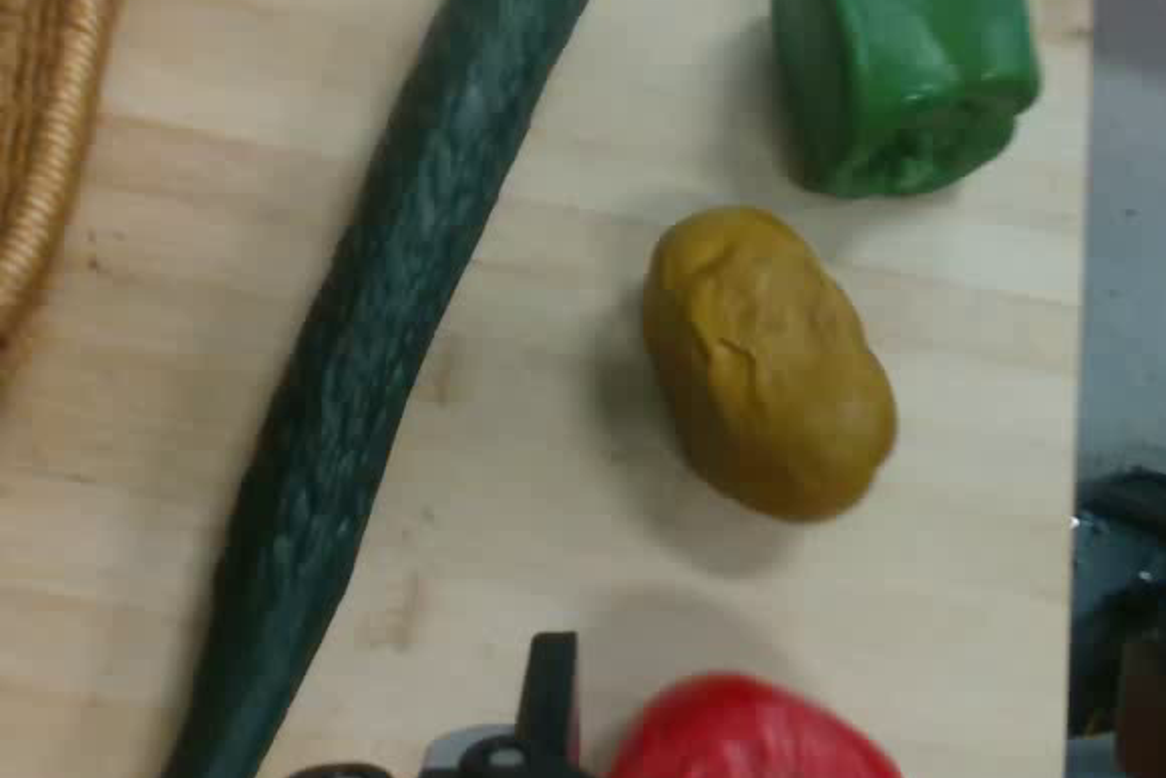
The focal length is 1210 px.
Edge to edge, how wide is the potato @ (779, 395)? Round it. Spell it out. Six centimetres.
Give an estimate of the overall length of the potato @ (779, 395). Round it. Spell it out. Nine centimetres.
